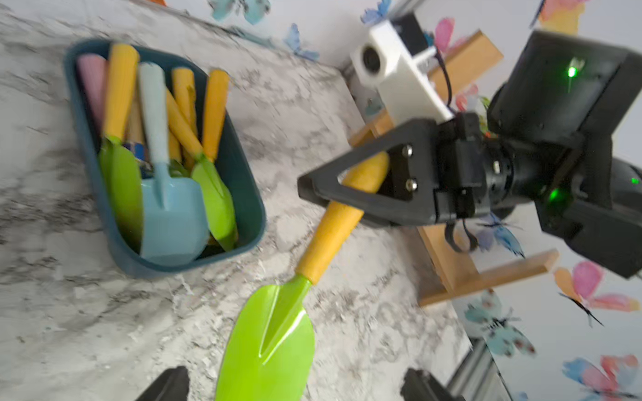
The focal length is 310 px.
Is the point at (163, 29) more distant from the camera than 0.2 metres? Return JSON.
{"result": true}
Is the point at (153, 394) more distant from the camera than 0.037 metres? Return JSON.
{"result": true}
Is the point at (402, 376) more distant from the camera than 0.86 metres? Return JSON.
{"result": false}
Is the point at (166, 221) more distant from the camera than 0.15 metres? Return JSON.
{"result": true}
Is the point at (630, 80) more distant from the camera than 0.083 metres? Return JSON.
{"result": true}
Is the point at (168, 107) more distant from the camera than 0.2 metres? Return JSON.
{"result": true}
